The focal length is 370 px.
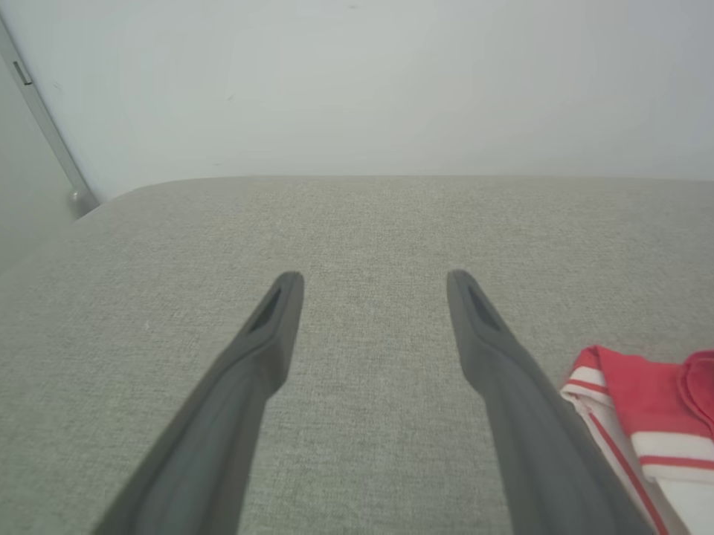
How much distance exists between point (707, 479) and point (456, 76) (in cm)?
54.3

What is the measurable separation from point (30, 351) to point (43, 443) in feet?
0.276

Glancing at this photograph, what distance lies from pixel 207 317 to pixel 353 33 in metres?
0.463

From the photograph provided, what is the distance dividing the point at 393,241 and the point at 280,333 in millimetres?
225

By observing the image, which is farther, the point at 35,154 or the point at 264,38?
the point at 35,154

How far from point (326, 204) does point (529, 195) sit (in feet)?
0.685

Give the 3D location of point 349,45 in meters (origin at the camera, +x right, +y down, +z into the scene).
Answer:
(-0.010, -0.326, 0.524)

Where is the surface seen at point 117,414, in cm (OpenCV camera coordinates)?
(-12.7, 7.8, 20.5)

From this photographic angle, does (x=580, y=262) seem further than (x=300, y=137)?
No

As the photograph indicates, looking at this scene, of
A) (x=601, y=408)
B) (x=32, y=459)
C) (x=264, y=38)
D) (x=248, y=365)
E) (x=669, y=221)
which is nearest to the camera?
(x=248, y=365)

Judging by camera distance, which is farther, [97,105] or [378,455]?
[97,105]

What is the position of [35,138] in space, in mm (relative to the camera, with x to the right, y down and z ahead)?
(-559, -225, 653)

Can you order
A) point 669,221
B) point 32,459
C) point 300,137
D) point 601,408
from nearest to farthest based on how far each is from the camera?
point 601,408 → point 32,459 → point 669,221 → point 300,137

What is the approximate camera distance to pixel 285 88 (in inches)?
22.82

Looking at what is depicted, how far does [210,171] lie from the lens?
0.703 meters

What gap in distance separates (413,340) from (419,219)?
0.471ft

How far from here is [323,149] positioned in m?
0.635

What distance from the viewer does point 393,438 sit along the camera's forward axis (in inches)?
7.00

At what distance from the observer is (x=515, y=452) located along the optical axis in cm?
5.9

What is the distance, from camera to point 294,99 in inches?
23.21

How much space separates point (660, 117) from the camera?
1.658ft

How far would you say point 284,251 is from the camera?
30.4 cm

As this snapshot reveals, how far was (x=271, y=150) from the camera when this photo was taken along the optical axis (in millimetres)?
655
